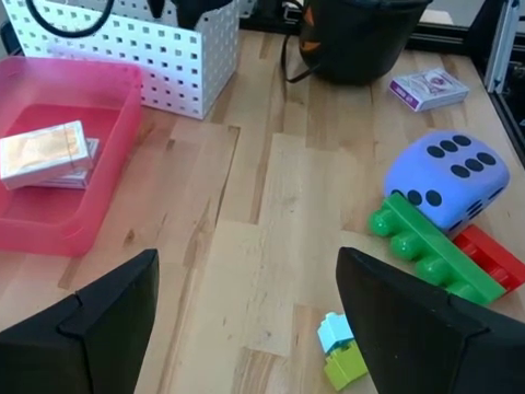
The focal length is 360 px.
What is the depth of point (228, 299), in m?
0.325
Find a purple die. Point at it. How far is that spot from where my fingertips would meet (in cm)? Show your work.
Where the fingertips would meet: at (251, 262), depth ≈ 11.0 cm
Purple die: at (447, 173), depth ≈ 32.4 cm
Forward = object depth - fingertip depth = 32.4 - 11.0 = 21.4 cm
Right of the fingertips ≈ 20.1 cm
Down from the fingertips ≈ -4.4 cm
Straight-line distance = √(forward² + right² + down²) = √(21.4² + 20.1² + (-4.4)²) = 29.7 cm
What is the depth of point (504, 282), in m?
0.316
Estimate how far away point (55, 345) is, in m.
0.053
